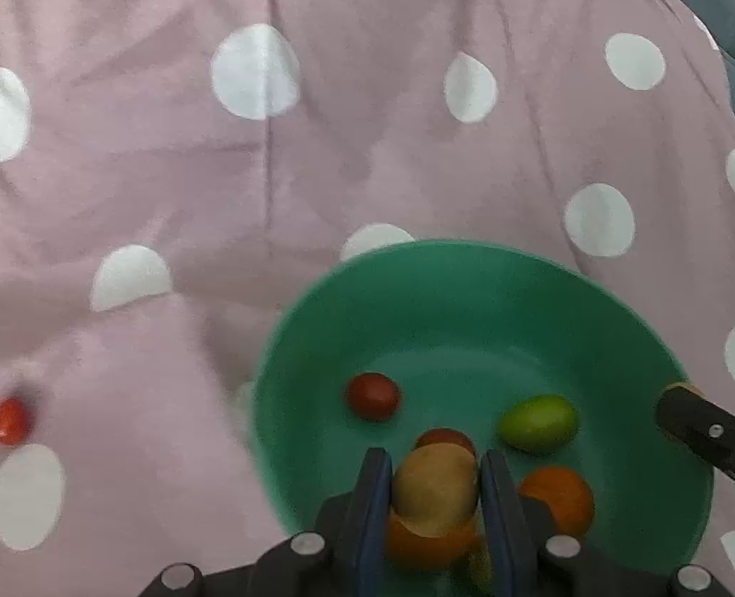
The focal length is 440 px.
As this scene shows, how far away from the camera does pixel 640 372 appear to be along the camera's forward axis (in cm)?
19.9

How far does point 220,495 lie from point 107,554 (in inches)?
3.10

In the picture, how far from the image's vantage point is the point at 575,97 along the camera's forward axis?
34.4 cm

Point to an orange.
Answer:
[426, 547]

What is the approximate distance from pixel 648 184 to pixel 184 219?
39.1cm

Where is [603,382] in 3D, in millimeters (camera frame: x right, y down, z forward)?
(136, 47, 222)

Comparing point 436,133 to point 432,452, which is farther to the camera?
point 436,133

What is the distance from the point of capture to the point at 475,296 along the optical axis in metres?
0.25

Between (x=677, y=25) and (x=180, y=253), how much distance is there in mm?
597

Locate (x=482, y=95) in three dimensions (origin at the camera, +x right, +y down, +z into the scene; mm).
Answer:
(99, -194, 368)

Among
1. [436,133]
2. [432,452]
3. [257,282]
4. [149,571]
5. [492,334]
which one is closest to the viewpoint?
[432,452]

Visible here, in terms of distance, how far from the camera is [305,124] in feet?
1.02

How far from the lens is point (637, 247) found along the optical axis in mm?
323

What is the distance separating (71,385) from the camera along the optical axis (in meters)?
0.23

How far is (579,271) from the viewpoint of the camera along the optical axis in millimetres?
338

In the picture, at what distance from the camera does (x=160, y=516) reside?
0.18m

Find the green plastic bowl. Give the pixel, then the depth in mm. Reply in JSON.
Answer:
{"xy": [327, 345], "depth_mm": 218}

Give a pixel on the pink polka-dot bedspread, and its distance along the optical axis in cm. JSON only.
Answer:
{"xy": [157, 175], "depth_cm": 27.8}

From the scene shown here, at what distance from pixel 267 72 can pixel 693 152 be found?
381 millimetres

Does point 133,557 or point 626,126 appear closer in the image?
point 133,557

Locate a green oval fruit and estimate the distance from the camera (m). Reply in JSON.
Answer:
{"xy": [539, 424], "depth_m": 0.208}
